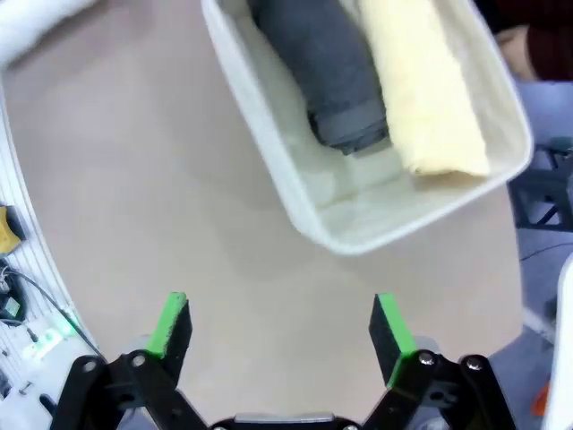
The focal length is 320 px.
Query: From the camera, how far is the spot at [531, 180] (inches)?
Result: about 43.4 in
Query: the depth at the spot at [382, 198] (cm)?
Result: about 32.3 cm
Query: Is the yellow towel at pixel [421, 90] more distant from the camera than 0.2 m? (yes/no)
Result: yes
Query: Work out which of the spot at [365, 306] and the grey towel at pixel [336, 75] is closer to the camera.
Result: the grey towel at pixel [336, 75]
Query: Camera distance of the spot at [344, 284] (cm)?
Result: about 37.1 cm
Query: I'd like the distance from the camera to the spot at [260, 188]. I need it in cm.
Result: about 35.2 cm
